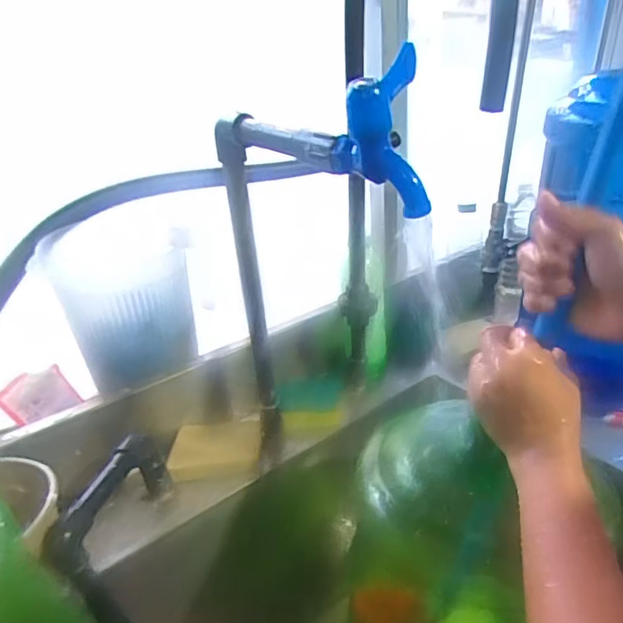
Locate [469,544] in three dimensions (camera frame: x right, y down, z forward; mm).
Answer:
(135, 199, 382)

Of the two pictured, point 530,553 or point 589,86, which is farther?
point 589,86

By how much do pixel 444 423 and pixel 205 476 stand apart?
0.968 ft

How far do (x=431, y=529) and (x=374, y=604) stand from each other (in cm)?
16.5

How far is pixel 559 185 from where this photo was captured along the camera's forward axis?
610 mm

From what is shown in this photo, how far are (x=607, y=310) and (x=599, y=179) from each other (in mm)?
323

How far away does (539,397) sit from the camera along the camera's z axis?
0.35 metres

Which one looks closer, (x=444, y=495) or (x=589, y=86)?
(x=444, y=495)

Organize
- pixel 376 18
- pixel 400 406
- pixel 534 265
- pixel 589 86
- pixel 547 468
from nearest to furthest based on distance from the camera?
pixel 547 468 < pixel 534 265 < pixel 589 86 < pixel 400 406 < pixel 376 18

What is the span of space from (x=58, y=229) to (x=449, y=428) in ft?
1.49

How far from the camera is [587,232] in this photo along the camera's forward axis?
1.090 feet

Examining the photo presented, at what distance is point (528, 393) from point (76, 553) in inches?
15.66

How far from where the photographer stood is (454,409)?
0.48 meters

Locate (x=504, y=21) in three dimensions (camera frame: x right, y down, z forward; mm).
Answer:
(230, -325, 618)

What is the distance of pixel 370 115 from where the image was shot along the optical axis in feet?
1.12

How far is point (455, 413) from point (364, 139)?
0.850 ft

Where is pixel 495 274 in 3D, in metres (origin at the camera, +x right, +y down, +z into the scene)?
(0.319, -0.059, 0.836)

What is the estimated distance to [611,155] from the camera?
0.56 meters

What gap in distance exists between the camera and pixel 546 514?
300mm

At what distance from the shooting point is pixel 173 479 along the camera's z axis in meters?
0.58

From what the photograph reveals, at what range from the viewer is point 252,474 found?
0.59m

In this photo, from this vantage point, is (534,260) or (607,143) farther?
(607,143)

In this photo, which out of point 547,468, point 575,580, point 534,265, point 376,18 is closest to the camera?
point 575,580
